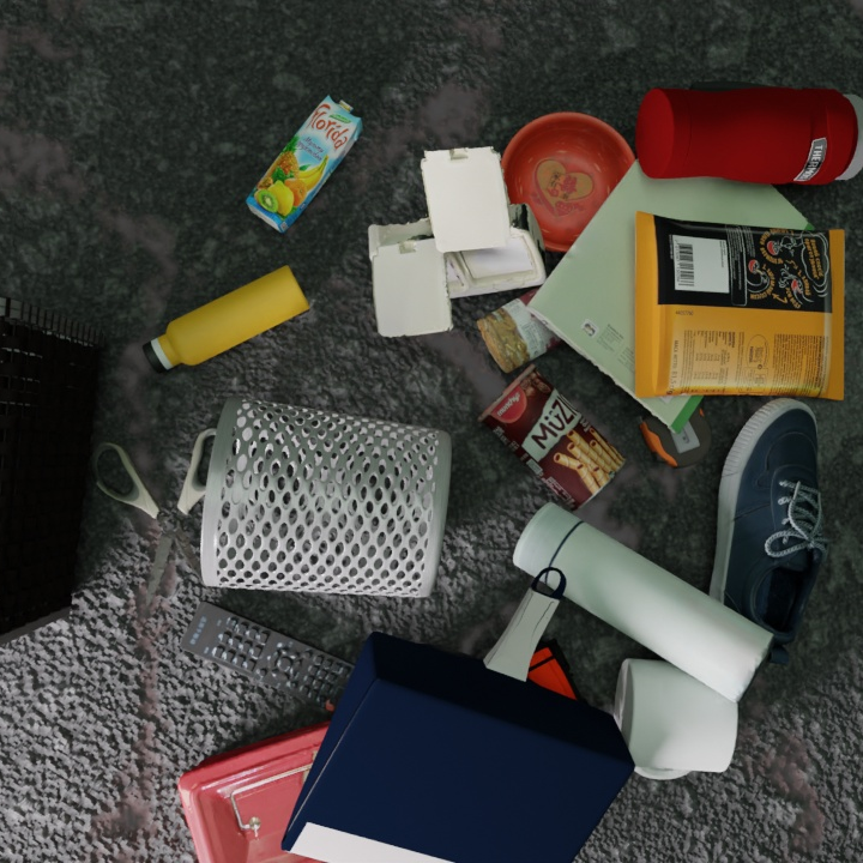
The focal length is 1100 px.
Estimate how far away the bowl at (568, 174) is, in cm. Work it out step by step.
Edges: (624, 139), (544, 247)
Real span ≈ 12.4 cm
Span in the image = √((624 − 544)² + (247 − 139)²) = 134 px
Depth = focal length × real span / span in the image = 1100 × 12.4 / 134 = 101.8 cm
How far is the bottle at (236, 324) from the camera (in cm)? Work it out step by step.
Edges: (147, 360), (300, 286)
Real span ≈ 15.0 cm
Span in the image = √((300 − 147)² + (360 − 286)²) = 170 px
Depth = focal length × real span / span in the image = 1100 × 15.0 / 170 = 97.1 cm
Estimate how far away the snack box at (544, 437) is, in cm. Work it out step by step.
Edges: (503, 390), (603, 489)
Real span ≈ 12.4 cm
Span in the image = √((603 − 503)² + (489 − 390)²) = 141 px
Depth = focal length × real span / span in the image = 1100 × 12.4 / 141 = 96.7 cm
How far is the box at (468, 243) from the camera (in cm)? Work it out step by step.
Edges: (446, 149), (446, 331)
Real span ≈ 14.9 cm
Span in the image = 331 − 149 = 182 px
Depth = focal length × real span / span in the image = 1100 × 14.9 / 182 = 90.1 cm
